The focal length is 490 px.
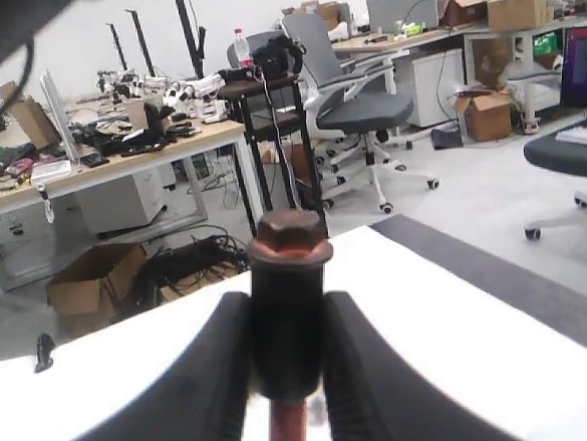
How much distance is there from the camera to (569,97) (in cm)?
190.8

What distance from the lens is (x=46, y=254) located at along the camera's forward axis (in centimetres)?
288.8

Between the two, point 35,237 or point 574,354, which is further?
point 35,237

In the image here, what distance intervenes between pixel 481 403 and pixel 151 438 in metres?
0.46

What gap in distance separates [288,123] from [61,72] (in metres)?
2.19

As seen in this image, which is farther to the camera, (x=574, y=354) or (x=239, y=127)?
(x=239, y=127)

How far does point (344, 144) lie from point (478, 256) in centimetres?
252.1

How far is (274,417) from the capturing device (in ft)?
0.40

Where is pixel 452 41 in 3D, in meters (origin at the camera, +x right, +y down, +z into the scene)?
(1.072, -1.209, 3.305)

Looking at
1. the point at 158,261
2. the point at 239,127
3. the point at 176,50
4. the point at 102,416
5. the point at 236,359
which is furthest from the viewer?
the point at 176,50

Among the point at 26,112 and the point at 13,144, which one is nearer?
the point at 26,112

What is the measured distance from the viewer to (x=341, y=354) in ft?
0.31

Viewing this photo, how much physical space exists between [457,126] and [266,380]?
11.434 feet

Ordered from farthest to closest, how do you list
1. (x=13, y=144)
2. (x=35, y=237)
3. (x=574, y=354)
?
(x=35, y=237), (x=13, y=144), (x=574, y=354)

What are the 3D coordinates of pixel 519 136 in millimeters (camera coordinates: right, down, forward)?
(1398, -524, 3070)

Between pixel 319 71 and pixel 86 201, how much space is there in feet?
4.98

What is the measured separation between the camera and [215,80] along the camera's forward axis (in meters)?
1.86

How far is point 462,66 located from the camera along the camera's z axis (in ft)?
11.00

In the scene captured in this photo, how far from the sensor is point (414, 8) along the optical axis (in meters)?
3.36

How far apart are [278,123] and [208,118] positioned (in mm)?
321

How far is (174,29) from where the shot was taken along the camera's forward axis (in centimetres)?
348.1

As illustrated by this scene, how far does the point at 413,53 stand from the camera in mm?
3297

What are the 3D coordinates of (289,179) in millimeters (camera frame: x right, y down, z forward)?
(-20, -201, 2389)
